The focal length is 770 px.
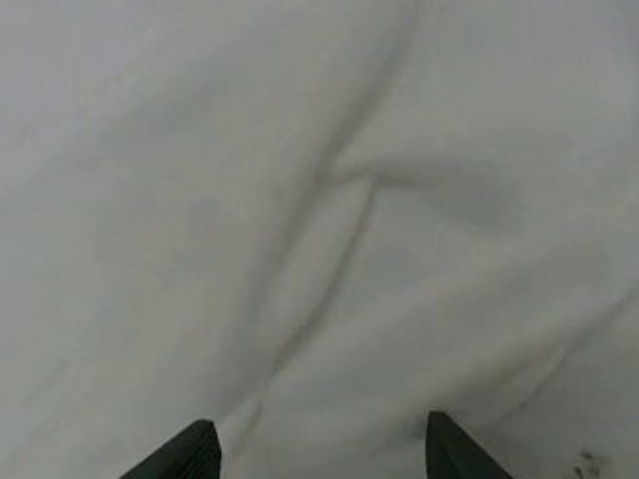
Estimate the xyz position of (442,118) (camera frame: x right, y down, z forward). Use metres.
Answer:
(0.025, -0.024, 0.158)

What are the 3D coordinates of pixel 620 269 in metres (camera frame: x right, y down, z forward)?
(0.056, 0.006, 0.141)

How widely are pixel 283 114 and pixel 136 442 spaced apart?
8.8cm

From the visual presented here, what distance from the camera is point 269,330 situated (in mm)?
175

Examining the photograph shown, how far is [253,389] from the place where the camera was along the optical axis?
17.6 cm

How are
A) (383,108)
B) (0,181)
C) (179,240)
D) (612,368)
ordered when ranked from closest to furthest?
(612,368)
(383,108)
(179,240)
(0,181)

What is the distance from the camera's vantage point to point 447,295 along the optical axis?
156 mm

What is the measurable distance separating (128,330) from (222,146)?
52 mm

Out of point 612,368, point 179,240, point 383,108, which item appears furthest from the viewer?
point 179,240

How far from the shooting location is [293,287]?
0.17 metres

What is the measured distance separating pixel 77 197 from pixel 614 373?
0.14 m

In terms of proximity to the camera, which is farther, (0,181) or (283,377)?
(0,181)

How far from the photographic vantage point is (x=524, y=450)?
148 mm

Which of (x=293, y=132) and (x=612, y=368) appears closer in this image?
(x=612, y=368)

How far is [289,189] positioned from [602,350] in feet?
0.24

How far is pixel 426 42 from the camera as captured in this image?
160mm

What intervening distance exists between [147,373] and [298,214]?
0.06 meters

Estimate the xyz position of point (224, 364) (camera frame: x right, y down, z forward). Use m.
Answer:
(-0.022, 0.029, 0.180)

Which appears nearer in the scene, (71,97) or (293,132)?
(293,132)

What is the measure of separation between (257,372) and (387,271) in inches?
1.54

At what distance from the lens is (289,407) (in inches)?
6.76

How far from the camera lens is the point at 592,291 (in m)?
0.14

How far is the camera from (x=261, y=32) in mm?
178
